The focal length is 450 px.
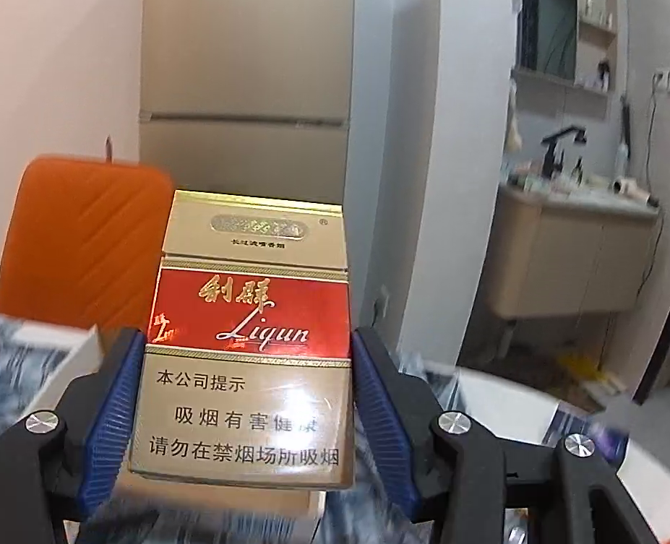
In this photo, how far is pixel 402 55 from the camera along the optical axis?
1.376 metres

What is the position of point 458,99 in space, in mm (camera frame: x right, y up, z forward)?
(361, 464, 1141)

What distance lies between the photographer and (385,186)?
1588 mm

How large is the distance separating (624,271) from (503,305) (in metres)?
0.571

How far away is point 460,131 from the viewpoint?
1.176m

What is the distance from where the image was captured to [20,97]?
4.188 ft

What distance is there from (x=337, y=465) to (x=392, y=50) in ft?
5.320

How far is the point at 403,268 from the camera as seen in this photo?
1.391 meters

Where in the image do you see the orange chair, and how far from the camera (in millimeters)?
[85,239], 637 millimeters

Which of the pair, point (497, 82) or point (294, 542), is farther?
point (497, 82)

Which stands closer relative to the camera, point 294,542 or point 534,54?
point 294,542

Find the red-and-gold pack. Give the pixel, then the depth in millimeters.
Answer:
(251, 348), 111 millimeters

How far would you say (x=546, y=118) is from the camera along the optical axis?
1.647 m

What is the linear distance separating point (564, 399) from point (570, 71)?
1.350 meters

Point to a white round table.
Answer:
[523, 401]

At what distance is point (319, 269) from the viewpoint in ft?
0.416

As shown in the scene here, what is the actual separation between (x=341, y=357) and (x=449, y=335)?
4.531 ft

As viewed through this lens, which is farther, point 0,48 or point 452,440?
point 0,48

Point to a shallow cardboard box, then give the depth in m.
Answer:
[75,354], 0.368 m

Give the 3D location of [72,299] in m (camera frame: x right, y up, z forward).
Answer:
(-0.437, -0.056, 0.656)

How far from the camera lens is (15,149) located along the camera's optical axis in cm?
134.9
